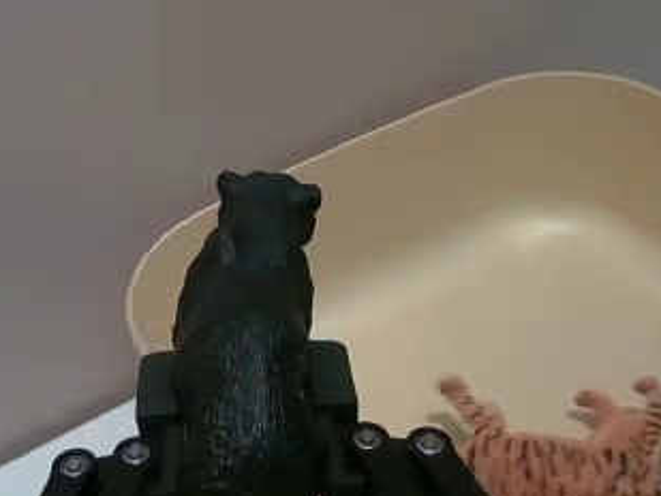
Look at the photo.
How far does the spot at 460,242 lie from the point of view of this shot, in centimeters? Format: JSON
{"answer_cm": 40.1}
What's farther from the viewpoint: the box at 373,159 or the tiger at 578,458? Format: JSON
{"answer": "box"}
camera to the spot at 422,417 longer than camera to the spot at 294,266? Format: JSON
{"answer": true}
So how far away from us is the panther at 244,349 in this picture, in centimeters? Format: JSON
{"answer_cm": 13.7}
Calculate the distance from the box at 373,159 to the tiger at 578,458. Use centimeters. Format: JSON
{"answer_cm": 13.5}
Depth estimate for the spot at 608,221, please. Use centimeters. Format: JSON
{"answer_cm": 40.4}
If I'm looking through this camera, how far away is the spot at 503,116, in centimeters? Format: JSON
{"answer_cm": 38.3}
